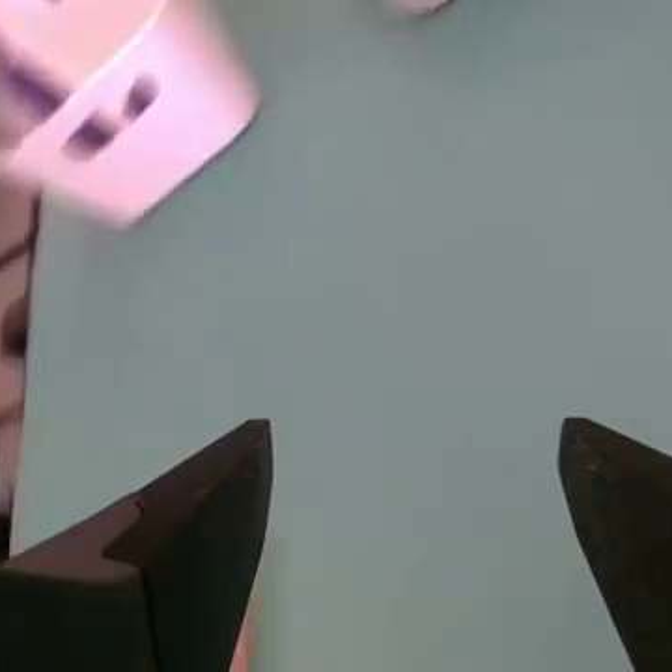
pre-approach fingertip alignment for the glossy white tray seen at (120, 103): Left 0.126 metres and up 0.060 metres.
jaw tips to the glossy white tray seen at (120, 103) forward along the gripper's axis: 0.220 metres.
